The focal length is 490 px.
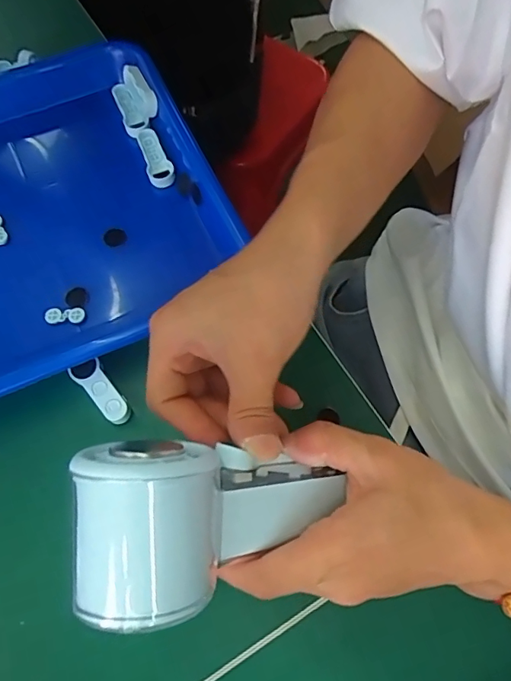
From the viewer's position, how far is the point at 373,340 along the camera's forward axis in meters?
0.393

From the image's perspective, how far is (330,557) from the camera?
0.661ft

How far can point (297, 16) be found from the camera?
1.468 meters

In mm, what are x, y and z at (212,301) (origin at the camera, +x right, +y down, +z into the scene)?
(-19, -18, 219)

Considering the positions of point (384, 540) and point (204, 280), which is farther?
point (204, 280)

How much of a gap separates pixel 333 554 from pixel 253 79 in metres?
0.723

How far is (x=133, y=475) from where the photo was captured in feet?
0.564

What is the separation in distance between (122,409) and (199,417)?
0.262 feet

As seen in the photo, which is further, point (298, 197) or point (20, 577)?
point (20, 577)

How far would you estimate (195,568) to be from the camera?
18.2 centimetres

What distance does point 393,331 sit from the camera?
1.234 feet

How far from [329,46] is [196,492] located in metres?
1.624

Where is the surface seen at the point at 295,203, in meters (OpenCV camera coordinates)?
(0.020, -0.068, 0.240)

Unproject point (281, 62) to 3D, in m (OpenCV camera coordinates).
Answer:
(0.041, -0.439, 0.769)

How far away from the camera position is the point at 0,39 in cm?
45.9

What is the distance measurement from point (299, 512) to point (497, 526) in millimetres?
90

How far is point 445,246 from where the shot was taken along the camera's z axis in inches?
14.87

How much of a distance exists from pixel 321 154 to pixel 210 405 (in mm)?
143

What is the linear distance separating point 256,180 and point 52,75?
44.6cm

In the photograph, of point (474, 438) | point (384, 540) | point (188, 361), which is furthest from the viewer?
point (474, 438)

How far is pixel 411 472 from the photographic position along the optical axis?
21.9 cm

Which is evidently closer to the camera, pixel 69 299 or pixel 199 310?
pixel 199 310

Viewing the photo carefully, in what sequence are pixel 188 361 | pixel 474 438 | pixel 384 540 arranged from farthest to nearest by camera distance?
pixel 474 438
pixel 188 361
pixel 384 540
